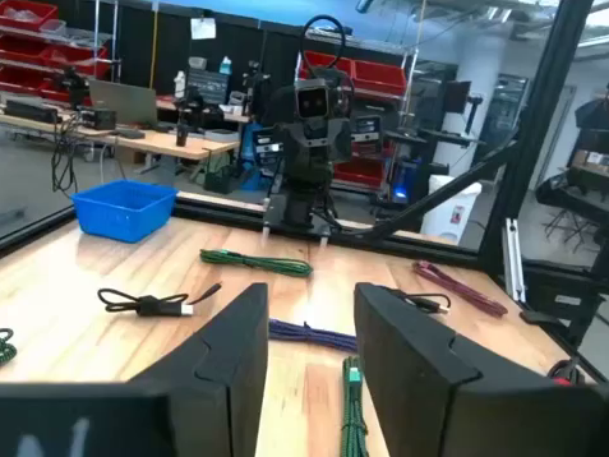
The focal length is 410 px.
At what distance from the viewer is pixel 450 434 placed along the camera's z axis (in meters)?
0.062

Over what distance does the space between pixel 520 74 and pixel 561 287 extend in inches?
177.70

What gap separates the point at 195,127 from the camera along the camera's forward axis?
241.5 cm

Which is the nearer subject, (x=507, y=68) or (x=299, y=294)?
(x=299, y=294)

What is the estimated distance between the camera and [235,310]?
8.6 cm

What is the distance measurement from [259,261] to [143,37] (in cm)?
466.0

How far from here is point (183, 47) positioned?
4.442 m

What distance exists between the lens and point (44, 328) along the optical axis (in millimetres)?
379

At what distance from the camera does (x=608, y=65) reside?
15.539 ft

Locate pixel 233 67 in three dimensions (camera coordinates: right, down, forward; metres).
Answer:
(-0.795, -1.781, 4.524)

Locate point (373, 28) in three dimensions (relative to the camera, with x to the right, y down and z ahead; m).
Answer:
(0.747, -2.193, 4.598)

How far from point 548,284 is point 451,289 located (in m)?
0.224

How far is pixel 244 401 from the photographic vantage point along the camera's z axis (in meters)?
0.069

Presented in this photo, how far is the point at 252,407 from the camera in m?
0.077

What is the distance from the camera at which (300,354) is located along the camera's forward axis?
1.392 ft

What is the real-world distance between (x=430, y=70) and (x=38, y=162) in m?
4.124

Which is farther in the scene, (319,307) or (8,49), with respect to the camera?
(8,49)

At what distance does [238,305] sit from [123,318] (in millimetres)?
383

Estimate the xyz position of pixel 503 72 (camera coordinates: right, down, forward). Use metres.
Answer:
(2.112, -1.667, 4.545)

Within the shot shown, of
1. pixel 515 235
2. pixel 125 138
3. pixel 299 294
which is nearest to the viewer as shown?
pixel 299 294

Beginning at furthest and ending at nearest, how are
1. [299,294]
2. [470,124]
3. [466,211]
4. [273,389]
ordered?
1. [470,124]
2. [466,211]
3. [299,294]
4. [273,389]

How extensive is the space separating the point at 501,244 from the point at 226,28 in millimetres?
4478
